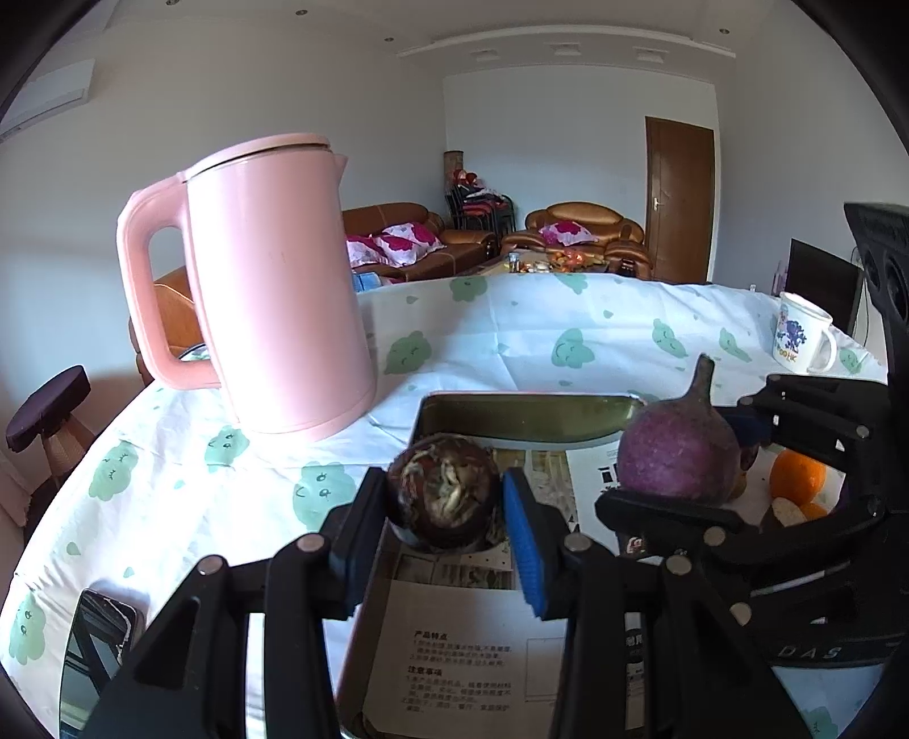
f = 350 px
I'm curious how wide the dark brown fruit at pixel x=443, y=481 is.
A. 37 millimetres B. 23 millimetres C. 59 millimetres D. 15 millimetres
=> A
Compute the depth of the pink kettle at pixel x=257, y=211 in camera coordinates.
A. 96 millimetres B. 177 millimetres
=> B
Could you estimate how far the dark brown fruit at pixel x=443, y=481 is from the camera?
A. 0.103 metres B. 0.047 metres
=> A
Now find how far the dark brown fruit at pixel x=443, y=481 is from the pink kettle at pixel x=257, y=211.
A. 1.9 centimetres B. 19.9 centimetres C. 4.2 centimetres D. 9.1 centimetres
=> B
